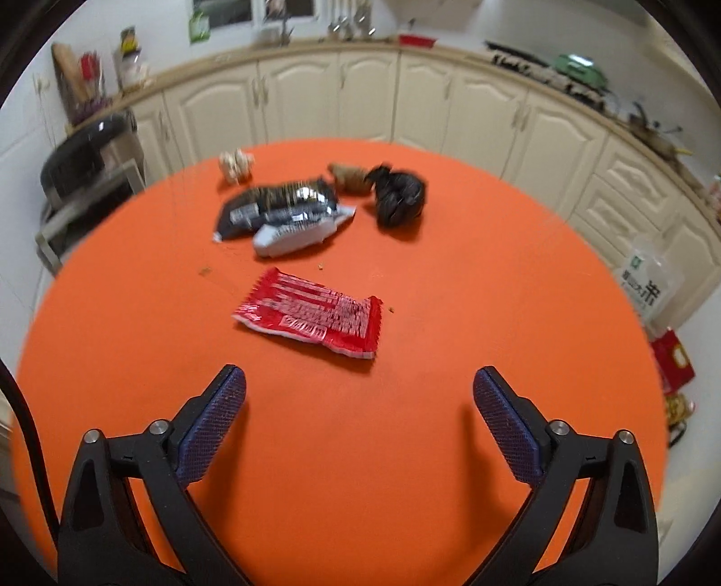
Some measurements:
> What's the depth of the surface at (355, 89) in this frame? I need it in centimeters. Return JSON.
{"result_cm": 124.1}
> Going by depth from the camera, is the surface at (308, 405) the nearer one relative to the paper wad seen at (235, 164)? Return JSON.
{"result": true}
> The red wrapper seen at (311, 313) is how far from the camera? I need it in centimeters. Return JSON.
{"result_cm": 13.7}
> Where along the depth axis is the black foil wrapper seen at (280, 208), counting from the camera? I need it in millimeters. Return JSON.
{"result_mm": 185}
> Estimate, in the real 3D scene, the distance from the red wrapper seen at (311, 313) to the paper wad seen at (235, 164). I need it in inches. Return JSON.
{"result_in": 7.3}
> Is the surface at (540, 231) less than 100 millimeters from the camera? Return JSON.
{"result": false}
